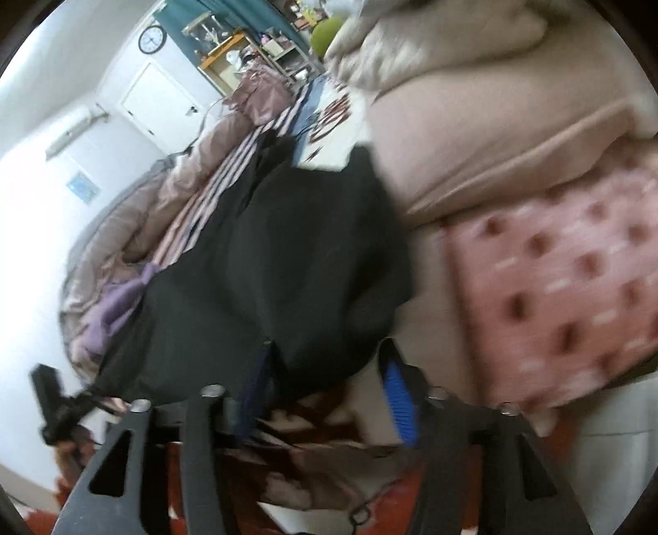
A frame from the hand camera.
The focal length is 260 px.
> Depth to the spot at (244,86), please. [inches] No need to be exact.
Roughly 32 inches from the viewpoint.
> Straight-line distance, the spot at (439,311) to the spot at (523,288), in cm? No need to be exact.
6 centimeters or so.
